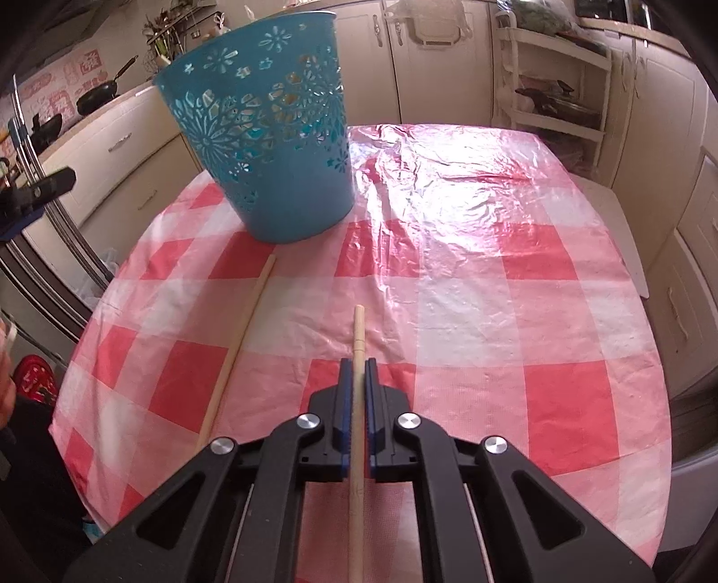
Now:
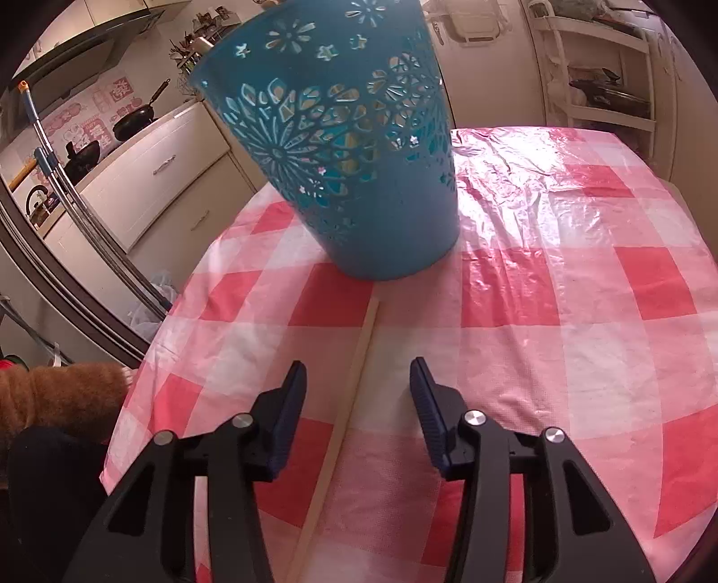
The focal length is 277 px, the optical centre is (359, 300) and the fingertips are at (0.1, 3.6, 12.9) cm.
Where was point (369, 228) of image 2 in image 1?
[268, 199]
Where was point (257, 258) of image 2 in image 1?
[191, 228]
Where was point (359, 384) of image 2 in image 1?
[250, 319]
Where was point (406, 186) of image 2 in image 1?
[296, 168]
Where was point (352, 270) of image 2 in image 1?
[259, 236]
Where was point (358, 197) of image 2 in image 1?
[260, 175]
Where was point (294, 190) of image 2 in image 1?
[217, 169]
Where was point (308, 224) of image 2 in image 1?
[227, 197]
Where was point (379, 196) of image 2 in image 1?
[277, 175]
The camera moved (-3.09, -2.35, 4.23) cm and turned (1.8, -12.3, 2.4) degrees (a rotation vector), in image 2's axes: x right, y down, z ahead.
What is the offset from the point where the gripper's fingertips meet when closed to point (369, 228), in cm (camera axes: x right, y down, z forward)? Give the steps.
Match in image 1: (268, 199)
Lens distortion: too large to triangulate
Estimated depth: about 14.1 cm
Right of the camera = (x - centre x) * depth / focal length = (369 - 359) * 14.1 / 277 = 0.5 cm
Down from the camera = (y - centre y) * depth / focal length = (228 - 300) * 14.1 / 277 = -3.7 cm
Offset = (right, down, depth) - fingertips = (0.5, -3.7, 14.1) - (0.1, 3.6, 12.9) = (0.4, -7.3, 1.2) cm
Would closing now pinch that exact spot? no
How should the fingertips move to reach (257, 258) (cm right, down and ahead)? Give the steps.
Match in image 1: (191, 228)
Lens distortion: too large to triangulate
Estimated depth: about 25.0 cm
Right of the camera: about -9.7 cm
Down from the camera: about -4.0 cm
Offset = (right, down, depth) - fingertips = (-9.7, -4.0, 25.0) - (0.1, 3.6, 12.9) = (-9.8, -7.6, 12.1) cm
Would closing now pinch that exact spot? no
